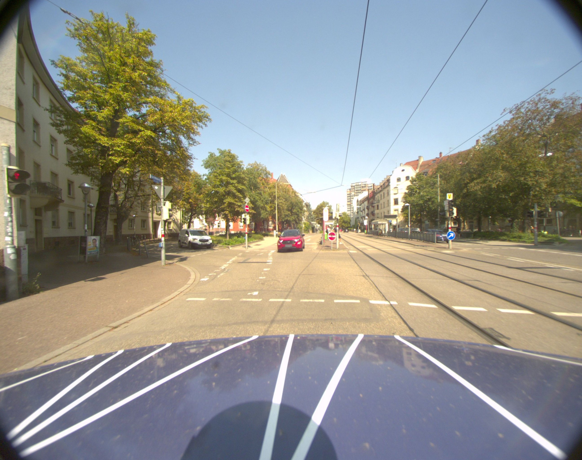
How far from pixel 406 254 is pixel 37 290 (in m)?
15.7

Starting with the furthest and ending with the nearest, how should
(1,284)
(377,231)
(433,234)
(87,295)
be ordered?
1. (377,231)
2. (433,234)
3. (87,295)
4. (1,284)

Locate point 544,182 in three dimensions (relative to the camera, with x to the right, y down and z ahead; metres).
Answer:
(20.38, -3.97, 16.51)

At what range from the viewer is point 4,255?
4.22 meters

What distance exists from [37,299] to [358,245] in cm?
1908

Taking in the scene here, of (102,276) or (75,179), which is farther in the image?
(75,179)

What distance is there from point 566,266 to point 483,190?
18922 millimetres

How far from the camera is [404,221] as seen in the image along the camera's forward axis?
5878 centimetres

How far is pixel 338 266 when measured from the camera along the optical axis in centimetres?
873

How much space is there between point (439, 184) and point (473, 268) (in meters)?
30.7

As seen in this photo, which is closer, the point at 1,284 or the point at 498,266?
the point at 1,284

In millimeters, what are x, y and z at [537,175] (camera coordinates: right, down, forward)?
(22684, -5291, 18912)

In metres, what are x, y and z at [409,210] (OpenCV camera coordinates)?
(26.02, -4.91, 45.24)

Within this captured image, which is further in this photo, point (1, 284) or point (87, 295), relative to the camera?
point (87, 295)

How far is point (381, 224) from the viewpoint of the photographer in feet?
118

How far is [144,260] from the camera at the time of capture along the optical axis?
11674 millimetres

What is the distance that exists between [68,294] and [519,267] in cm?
1502

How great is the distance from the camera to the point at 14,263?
4480 millimetres

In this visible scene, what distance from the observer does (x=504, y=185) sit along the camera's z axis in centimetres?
1789

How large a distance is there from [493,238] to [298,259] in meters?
24.0

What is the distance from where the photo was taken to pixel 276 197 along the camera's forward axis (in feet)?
144

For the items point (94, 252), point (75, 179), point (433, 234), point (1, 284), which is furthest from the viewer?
point (75, 179)

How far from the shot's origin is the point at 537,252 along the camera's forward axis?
41.3ft
